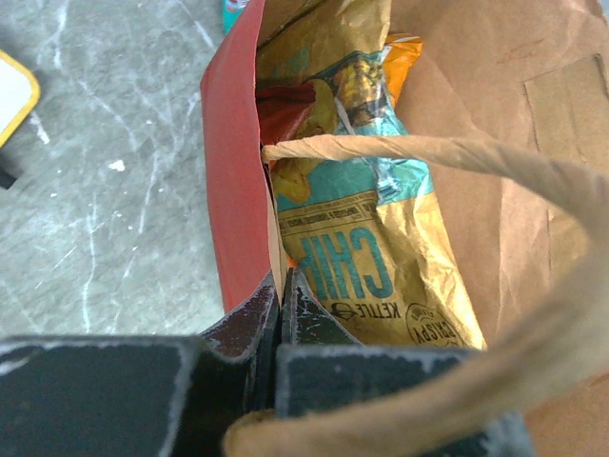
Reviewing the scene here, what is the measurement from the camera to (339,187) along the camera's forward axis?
20.9 centimetres

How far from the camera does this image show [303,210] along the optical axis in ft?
0.729

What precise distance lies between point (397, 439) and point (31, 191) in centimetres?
41.2

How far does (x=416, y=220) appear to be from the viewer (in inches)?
7.94

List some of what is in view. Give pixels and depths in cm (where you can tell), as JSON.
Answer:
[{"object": "twisted paper handle", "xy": [428, 152]}, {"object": "large tan-gold crinkly chip packet", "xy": [381, 257], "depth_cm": 20.9}]

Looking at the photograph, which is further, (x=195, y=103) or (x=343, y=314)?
(x=195, y=103)

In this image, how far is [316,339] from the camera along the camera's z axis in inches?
3.09

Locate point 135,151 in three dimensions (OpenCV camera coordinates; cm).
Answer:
(-16.6, -7.8, 36.7)

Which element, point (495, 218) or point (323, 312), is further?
point (495, 218)

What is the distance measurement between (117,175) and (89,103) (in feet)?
0.249

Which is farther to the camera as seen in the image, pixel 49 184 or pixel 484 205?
pixel 49 184

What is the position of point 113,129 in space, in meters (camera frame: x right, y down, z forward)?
(-0.187, -0.100, 0.364)

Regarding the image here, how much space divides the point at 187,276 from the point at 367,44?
27.0cm

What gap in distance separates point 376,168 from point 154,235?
0.253 m

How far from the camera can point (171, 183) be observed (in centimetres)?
37.3

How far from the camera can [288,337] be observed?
81 millimetres

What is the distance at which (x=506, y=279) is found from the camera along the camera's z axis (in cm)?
23.4

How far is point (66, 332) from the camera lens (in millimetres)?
342
